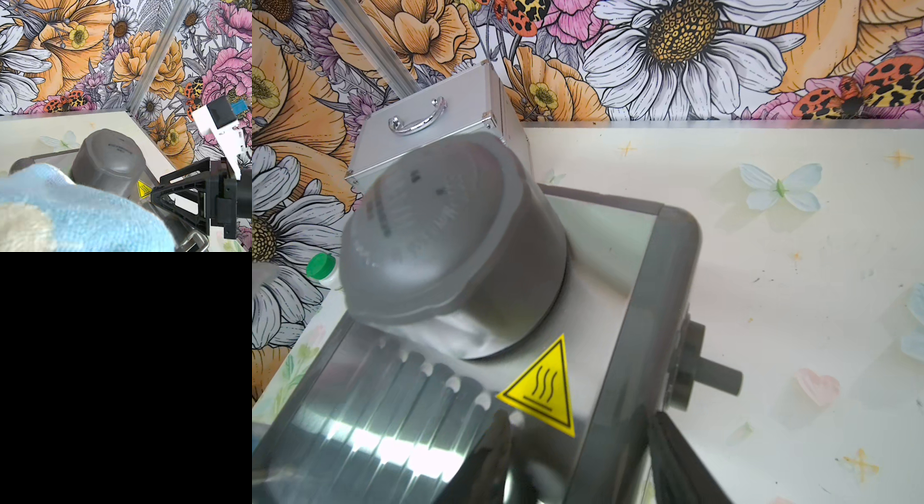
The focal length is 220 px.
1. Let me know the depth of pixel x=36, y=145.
Around 66.9 cm.
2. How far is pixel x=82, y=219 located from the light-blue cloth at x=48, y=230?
They're about 1.1 cm apart.
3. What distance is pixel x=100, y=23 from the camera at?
Estimated at 70.8 cm.
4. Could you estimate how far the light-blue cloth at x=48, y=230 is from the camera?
That's 8.1 cm.
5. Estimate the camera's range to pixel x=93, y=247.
Estimated at 7.6 cm.
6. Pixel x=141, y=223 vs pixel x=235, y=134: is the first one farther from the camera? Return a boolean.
False
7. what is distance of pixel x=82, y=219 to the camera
The camera is 8.1 cm from pixel x=82, y=219.
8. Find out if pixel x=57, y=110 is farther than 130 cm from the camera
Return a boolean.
False
